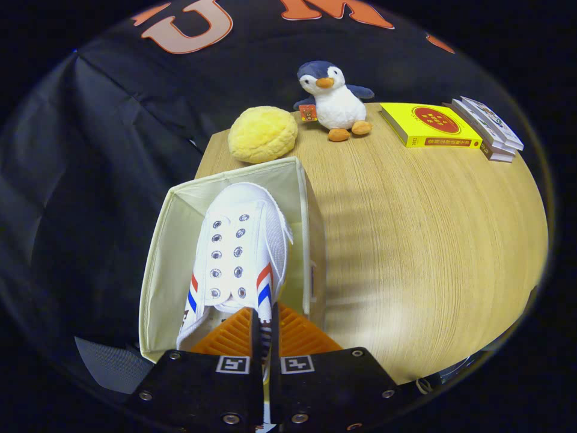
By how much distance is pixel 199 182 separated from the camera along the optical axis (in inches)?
9.06

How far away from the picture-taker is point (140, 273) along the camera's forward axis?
2.211ft

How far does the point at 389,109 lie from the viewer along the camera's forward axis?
1.293 feet

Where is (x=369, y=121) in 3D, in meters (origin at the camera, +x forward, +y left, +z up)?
(0.440, -0.224, 0.291)

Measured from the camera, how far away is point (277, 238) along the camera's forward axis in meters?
0.154

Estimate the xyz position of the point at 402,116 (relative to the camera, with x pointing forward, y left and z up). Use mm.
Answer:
(371, -294, 286)

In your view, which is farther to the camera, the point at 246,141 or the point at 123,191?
the point at 123,191

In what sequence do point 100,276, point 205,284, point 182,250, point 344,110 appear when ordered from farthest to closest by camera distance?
point 100,276
point 344,110
point 182,250
point 205,284

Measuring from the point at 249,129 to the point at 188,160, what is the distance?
0.600 metres

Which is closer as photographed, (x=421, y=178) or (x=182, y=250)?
(x=182, y=250)

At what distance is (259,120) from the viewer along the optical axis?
1.195ft

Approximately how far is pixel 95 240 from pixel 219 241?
0.770 metres

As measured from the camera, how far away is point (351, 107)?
35.8cm

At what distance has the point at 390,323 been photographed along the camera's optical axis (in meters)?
0.226

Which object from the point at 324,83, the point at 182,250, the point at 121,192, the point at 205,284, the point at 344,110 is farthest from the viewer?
the point at 121,192

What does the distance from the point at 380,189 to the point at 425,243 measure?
14.1cm

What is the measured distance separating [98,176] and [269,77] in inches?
30.86

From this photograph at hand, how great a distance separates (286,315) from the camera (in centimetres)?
11.6

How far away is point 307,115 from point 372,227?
0.328 metres

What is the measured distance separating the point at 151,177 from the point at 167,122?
0.972ft

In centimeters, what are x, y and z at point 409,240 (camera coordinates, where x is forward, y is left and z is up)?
(28.2, -20.2, -4.3)

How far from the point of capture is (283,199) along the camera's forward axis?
259 millimetres
